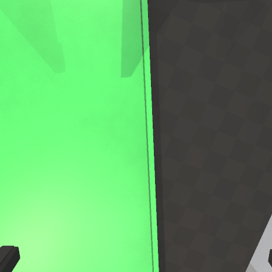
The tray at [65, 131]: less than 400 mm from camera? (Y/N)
Y
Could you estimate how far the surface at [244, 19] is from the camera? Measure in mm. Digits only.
182
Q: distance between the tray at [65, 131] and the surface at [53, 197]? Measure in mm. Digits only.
53
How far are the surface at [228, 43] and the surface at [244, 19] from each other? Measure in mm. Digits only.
21
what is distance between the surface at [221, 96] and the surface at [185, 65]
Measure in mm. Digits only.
38
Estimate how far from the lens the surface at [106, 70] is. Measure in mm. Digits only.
178
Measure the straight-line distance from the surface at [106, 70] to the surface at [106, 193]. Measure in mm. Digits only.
95
